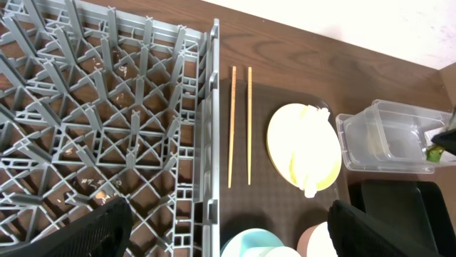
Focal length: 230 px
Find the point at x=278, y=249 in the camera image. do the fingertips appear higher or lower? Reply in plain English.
In the camera image, the fingertips appear higher than the point at x=278, y=249.

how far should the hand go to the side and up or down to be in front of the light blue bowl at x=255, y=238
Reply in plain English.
That's 0.039 meters to the right and 0.229 meters down.

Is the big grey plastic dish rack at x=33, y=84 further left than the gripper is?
Yes

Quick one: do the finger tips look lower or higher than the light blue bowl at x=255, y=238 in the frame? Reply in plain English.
In the frame, the finger tips appear higher than the light blue bowl at x=255, y=238.

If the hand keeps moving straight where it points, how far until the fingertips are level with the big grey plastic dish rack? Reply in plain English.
About 0.257 meters along the axis.

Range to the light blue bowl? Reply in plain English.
Looks like 0.348 meters.

